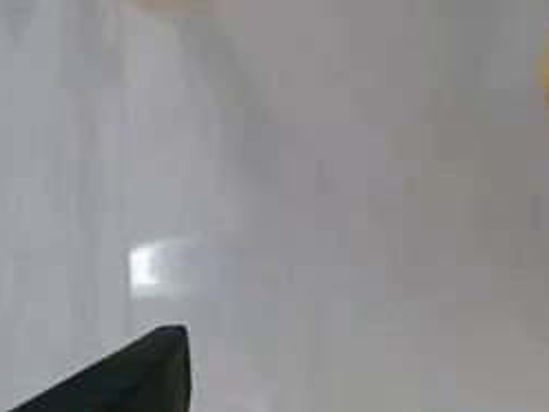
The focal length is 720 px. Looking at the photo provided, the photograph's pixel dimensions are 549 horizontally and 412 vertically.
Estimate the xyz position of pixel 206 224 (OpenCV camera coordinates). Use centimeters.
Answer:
(-3.4, 1.0, 37.1)

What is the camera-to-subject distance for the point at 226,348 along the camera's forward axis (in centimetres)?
33.1

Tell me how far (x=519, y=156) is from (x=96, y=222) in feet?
0.755

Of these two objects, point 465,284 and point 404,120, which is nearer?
point 465,284

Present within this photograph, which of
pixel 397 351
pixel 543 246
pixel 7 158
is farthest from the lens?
pixel 7 158

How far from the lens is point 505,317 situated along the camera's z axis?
0.335m

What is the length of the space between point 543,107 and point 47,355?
30.0 cm

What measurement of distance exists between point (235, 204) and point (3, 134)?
139mm

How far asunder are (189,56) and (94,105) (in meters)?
0.065

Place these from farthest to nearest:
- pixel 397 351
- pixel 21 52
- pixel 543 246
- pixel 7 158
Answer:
pixel 21 52 > pixel 7 158 > pixel 543 246 > pixel 397 351

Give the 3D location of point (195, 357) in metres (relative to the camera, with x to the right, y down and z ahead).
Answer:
(-0.035, 0.070, 0.328)

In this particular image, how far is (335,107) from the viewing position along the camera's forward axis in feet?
1.363

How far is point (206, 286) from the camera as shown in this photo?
1.148 feet

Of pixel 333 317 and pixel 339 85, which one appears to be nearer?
pixel 333 317

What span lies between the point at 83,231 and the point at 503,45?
27.4cm

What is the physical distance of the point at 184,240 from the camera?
0.366 metres

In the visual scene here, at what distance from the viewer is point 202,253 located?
1.185 feet

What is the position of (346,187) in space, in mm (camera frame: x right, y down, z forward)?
(39, -10, 382)

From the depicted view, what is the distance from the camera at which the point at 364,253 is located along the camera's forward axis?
358mm

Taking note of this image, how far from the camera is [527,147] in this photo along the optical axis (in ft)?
1.296

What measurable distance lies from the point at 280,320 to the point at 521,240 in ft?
0.429

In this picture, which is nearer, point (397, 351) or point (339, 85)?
point (397, 351)

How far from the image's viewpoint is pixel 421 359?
12.76 inches
